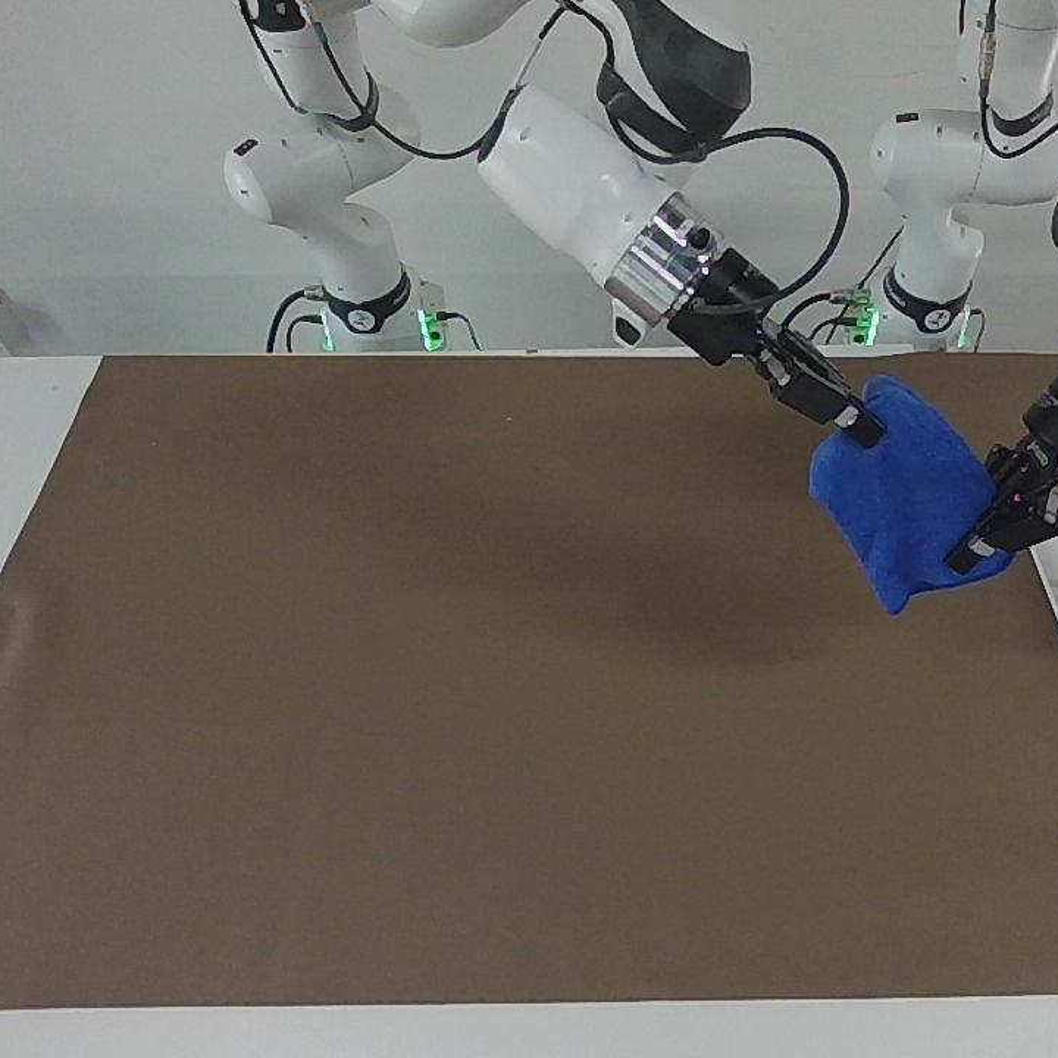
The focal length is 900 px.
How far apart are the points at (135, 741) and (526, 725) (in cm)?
39.1
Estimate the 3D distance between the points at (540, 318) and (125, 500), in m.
1.074
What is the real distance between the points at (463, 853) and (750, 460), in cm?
57.3
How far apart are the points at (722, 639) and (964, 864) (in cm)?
32.4
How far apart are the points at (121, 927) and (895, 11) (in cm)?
164.2
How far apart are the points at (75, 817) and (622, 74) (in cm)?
83.0
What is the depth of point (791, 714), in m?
0.940
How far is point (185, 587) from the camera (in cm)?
101.7
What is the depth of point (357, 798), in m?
0.880
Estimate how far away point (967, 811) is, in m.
0.883
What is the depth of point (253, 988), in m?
0.780
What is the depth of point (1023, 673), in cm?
96.7
